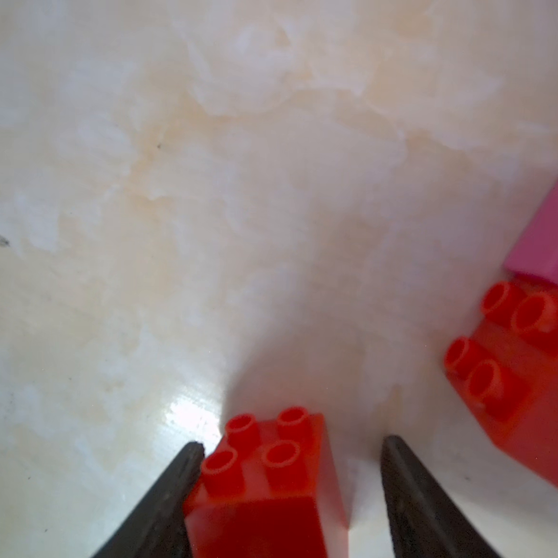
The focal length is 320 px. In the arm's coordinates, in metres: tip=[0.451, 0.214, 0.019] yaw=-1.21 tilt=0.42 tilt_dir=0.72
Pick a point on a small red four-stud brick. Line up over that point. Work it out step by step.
Small red four-stud brick: at (268, 492)
Where the gripper would land: (294, 459)
Offset right in the image ≈ -0.002 m
Offset up in the image ≈ 0.009 m, ignoring height (the point only appears below the landing spot because of the viewpoint)
Image right, in the arm's axes = (cos(yaw), sin(yaw)) = (cos(-1.21), sin(-1.21)) = (0.353, -0.936)
Image up, in the arm's axes = (-sin(yaw), cos(yaw)) = (0.936, 0.353)
Move = offset right · image right + offset up · image up = -0.002 · (0.353, -0.936) + 0.009 · (0.936, 0.353) = (0.008, 0.005) m
New position = tip + move = (0.451, 0.214) + (0.008, 0.005) = (0.459, 0.219) m
Length of the move = √(0.008² + 0.005²) = 0.009 m
Already lined up (within 0.02 m)? 0.009 < 0.02, so yes
